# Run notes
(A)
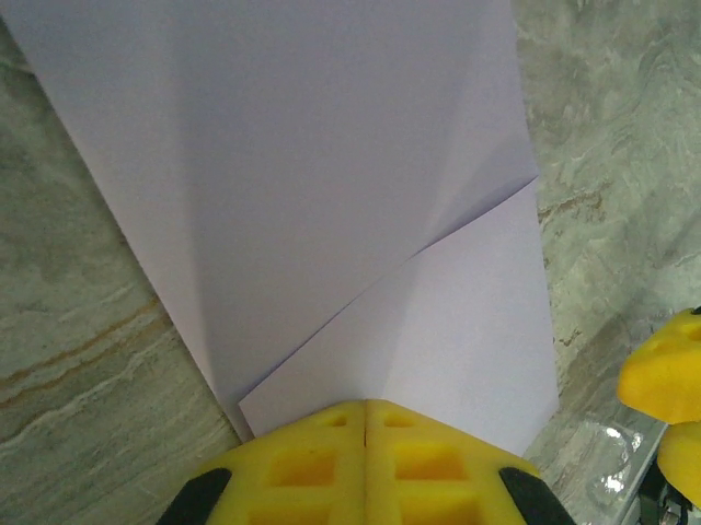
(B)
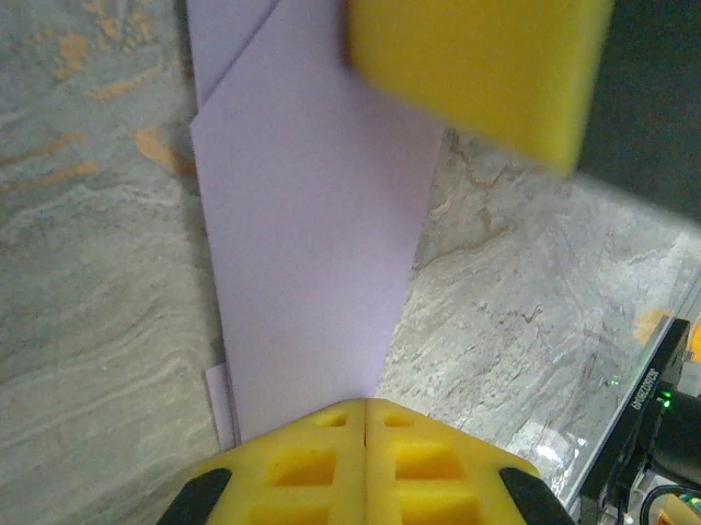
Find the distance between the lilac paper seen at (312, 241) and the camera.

75 mm

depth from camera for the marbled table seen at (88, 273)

53 mm

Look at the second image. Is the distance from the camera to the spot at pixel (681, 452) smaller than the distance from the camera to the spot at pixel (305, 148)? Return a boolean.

False

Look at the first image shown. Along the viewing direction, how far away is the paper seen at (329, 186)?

78 mm

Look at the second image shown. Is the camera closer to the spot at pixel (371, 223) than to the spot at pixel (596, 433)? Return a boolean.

True

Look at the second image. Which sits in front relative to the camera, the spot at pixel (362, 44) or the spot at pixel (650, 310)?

The spot at pixel (362, 44)

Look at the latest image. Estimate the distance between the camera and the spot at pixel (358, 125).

76 mm

